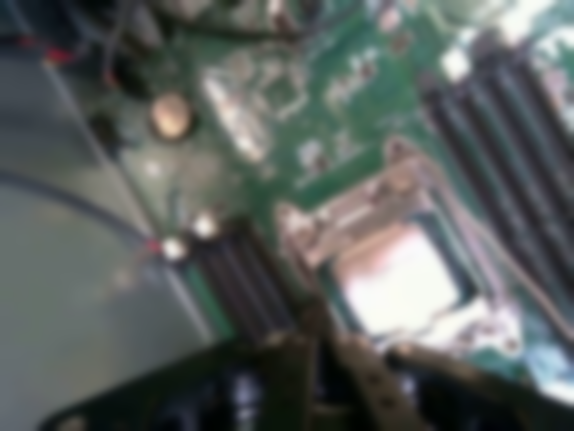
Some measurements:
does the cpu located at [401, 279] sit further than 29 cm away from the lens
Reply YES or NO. NO
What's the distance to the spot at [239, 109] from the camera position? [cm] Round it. 16
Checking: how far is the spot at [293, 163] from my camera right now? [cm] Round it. 16
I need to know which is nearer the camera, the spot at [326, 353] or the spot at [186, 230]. spot at [326, 353]
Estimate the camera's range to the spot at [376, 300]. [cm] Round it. 15
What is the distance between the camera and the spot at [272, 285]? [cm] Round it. 17
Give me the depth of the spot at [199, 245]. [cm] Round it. 16
